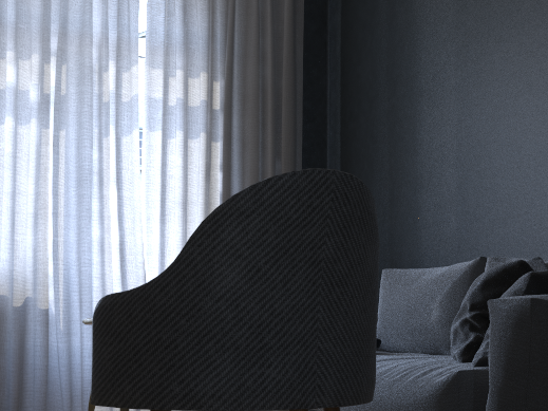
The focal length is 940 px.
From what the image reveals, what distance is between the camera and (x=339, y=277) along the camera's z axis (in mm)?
1816

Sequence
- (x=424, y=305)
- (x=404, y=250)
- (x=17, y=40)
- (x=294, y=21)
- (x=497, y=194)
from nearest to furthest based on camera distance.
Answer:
(x=424, y=305), (x=497, y=194), (x=404, y=250), (x=17, y=40), (x=294, y=21)

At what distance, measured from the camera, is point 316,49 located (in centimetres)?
586

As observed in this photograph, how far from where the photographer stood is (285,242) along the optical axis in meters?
1.75

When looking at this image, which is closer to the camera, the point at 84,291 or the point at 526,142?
the point at 526,142

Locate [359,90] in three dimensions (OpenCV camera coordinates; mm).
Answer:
(492, -659, 5399)

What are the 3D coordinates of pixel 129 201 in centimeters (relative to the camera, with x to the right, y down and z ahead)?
(-78, -2, 512)

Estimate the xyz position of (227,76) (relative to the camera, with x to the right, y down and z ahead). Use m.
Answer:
(-0.26, -0.73, 5.42)

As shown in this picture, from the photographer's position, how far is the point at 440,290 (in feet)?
11.8

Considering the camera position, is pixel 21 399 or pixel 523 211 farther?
pixel 21 399

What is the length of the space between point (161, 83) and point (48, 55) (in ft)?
2.05

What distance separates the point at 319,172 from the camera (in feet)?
5.80

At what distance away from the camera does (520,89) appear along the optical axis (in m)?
3.83

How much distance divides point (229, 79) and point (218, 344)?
3821 mm

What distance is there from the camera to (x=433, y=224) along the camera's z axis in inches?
176

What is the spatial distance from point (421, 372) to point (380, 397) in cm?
15

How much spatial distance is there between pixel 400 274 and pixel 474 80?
0.93 meters

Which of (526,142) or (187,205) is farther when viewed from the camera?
(187,205)

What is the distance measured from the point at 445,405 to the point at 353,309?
2.32 feet

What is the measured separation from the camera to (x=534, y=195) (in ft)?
12.1

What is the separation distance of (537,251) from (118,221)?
237cm

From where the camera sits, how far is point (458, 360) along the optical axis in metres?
2.68

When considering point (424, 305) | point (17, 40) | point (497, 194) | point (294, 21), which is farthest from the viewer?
point (294, 21)
